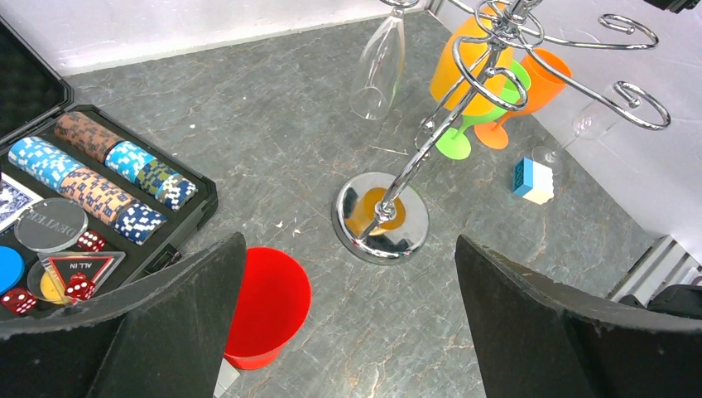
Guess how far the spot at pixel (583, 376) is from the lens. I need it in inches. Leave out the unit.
2.6
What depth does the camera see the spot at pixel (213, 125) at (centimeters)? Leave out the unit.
53.5
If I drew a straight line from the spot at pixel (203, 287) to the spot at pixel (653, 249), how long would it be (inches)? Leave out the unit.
32.3
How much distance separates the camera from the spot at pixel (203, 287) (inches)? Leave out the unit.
4.2
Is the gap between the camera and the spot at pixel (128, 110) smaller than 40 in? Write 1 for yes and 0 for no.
1
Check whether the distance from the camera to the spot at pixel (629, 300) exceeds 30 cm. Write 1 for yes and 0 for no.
1
